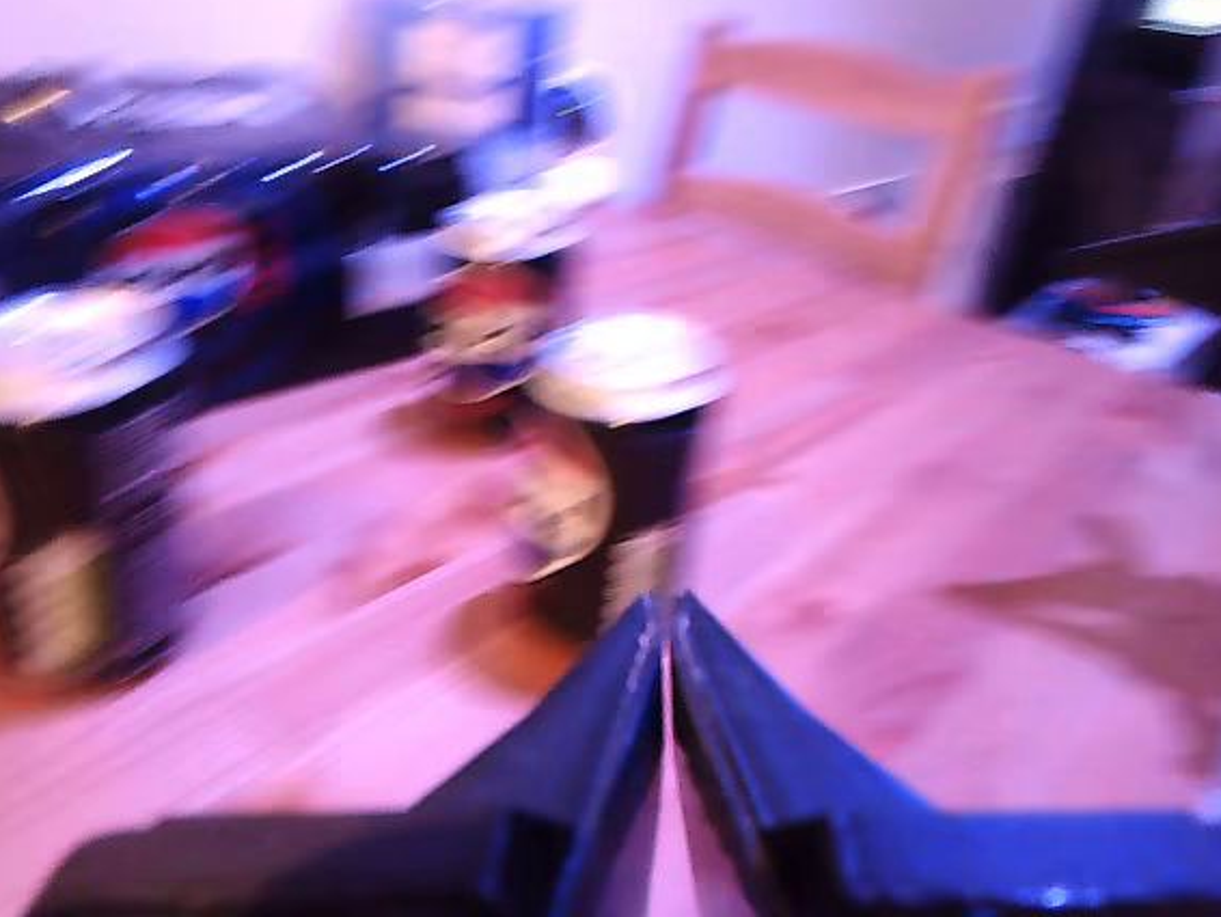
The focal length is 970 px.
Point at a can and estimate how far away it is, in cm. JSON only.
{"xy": [624, 389], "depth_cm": 32.2}
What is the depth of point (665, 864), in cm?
29.1
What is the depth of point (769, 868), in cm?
7.2
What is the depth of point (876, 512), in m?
0.486
